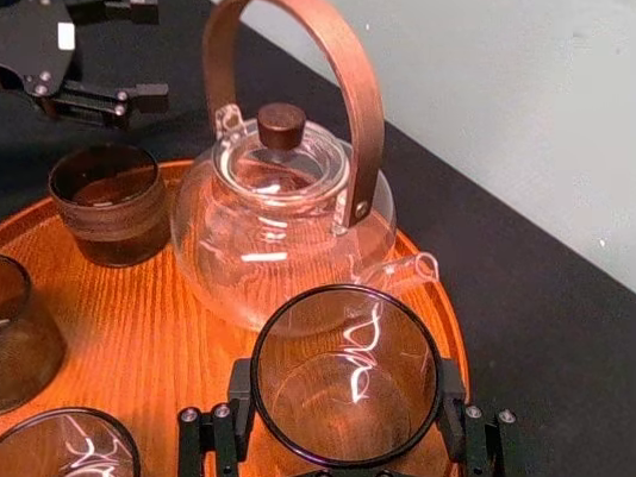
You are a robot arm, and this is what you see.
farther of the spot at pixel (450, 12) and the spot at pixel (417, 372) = spot at pixel (450, 12)
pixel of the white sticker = (63, 35)
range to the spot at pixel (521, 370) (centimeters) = 29.2
